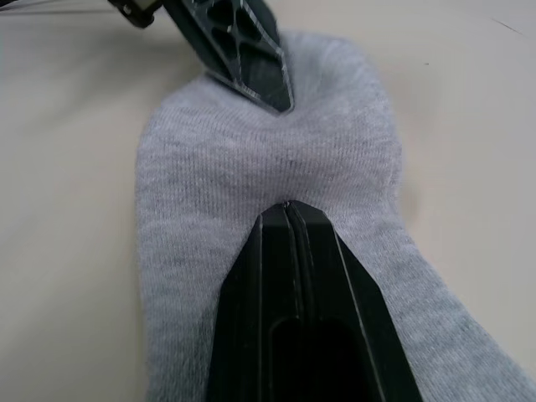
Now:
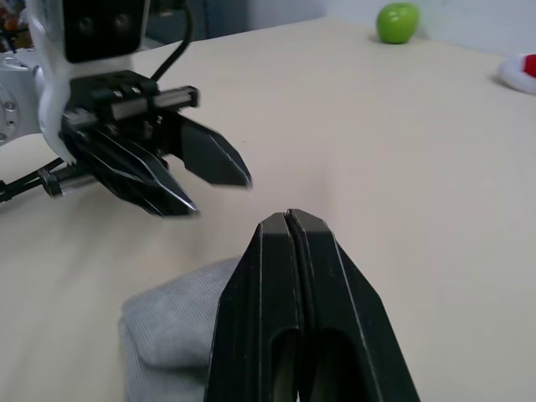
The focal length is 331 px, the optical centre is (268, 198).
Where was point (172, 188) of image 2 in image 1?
moved
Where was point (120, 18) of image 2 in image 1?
out of view
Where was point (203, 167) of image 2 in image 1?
moved
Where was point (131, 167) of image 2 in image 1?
moved
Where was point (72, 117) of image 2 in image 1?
out of view
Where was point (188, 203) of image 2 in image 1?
moved
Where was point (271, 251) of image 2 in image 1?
on the gripper
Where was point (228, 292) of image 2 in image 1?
on the gripper
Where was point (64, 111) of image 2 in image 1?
out of view
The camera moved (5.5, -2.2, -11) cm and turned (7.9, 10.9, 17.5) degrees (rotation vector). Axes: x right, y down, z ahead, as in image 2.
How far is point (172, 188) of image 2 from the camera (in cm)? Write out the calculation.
Match in image 1: it moved, so can't triangulate
Estimated depth ≈ 14.0 cm
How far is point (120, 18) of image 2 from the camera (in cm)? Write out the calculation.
Match in image 1: out of view, so can't triangulate
Estimated depth ≈ 16.1 cm
